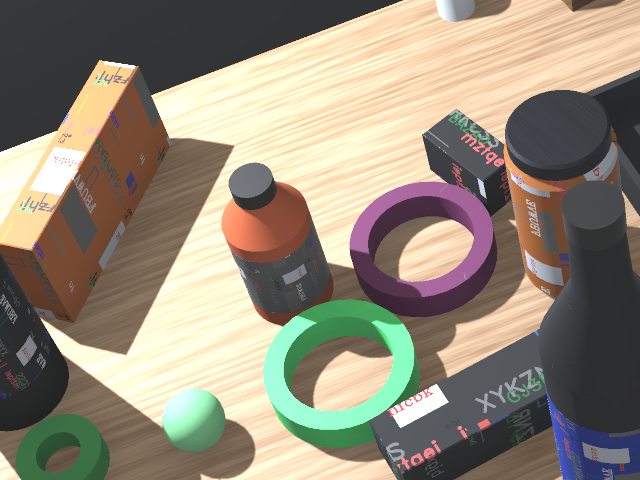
how far away is the box @ <84, 191> from the camera in this shot
Use a full sentence.
Measured from the camera, the box @ <84, 191> is 116 cm away.

Of the surface at <439, 193> and the surface at <556, 439>, which one is farther from the camera? Use a full sentence.
Between the surface at <556, 439> and the surface at <439, 193>, the one lying at greater depth is the surface at <439, 193>.

Tell me the distance from the viewpoint to the surface at <588, 109>. Use a full sentence.
The camera is separated from the surface at <588, 109> by 101 cm.

Of the two, the surface at <335, 441> and the surface at <5, 158>, which one is farther back? Use a full sentence.
Of the surface at <335, 441> and the surface at <5, 158>, the one sitting further away is the surface at <5, 158>.

